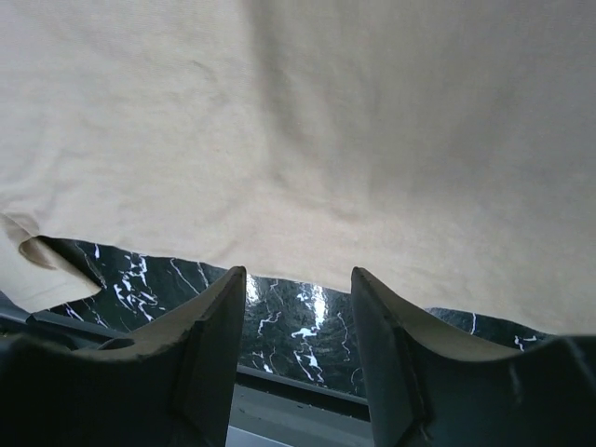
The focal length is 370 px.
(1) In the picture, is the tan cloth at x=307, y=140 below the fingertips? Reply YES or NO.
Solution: NO
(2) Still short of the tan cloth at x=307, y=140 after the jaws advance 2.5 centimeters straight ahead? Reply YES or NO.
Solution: YES
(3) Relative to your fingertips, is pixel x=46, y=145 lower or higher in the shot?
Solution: higher
